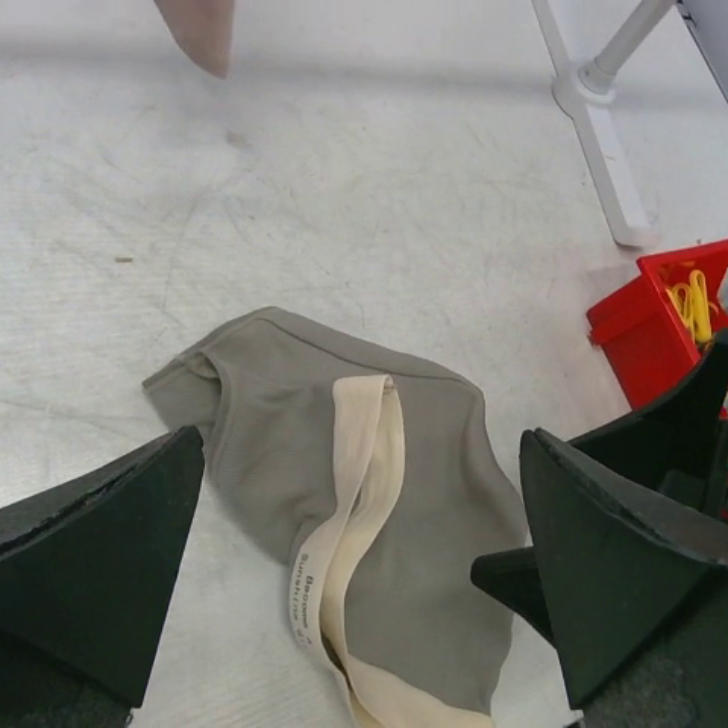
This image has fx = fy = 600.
### If a horizontal line sweeps down the photo from its top edge, which would it touch first, the dusty pink briefs near 197,32 or the taupe briefs near 273,440?
a. the taupe briefs
b. the dusty pink briefs
b. the dusty pink briefs

### With x increasing rightward in the image, would sorting the list [the taupe briefs near 273,440, the taupe underwear near 425,455] by ascending x leave it unchanged?
a. yes
b. no
a. yes

### Suppose the taupe underwear near 425,455 is centered in the frame; which way should the camera turn to center the taupe briefs near 273,440 instead, right or left?
a. left
b. right
a. left

